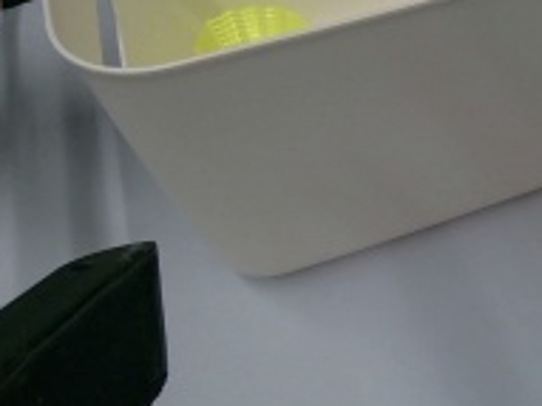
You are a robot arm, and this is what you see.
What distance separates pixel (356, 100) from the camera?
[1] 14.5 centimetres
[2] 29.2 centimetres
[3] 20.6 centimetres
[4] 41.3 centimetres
3
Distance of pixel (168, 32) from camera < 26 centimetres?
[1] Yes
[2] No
2
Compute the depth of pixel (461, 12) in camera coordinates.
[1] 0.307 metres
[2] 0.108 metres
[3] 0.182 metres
3
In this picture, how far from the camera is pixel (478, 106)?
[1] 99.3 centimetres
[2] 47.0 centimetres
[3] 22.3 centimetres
3
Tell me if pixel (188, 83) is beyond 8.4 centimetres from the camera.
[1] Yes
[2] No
1
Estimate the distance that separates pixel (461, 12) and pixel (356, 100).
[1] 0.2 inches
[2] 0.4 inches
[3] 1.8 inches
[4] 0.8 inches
3
